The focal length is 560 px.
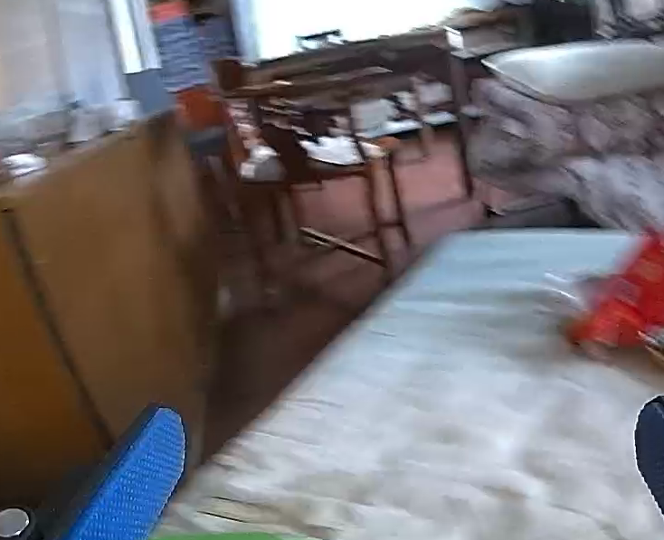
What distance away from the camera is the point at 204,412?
132.3cm

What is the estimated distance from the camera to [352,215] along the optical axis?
8.075 feet

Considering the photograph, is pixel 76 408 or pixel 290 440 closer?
pixel 290 440

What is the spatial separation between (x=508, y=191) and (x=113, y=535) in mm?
1702

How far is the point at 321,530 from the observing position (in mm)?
289

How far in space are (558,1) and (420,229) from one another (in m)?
2.02

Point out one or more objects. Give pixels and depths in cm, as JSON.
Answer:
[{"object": "bed", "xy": [500, 439], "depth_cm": 32.7}]

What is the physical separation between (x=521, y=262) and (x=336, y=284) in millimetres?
1352

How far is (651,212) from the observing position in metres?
1.00

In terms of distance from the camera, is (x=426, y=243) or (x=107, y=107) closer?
(x=107, y=107)

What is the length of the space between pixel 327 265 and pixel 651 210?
1242 mm

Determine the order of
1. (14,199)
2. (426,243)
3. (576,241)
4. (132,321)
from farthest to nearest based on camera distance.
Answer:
(426,243) > (132,321) > (14,199) > (576,241)

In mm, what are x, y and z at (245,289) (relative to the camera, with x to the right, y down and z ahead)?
(-313, 72, 1999)

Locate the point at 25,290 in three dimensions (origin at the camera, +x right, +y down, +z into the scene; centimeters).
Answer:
(-41.9, 3.1, 67.7)

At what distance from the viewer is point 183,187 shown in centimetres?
161.2

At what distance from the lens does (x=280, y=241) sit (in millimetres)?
2357

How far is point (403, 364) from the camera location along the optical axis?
1.425 ft

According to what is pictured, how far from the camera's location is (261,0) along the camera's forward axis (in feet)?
11.00
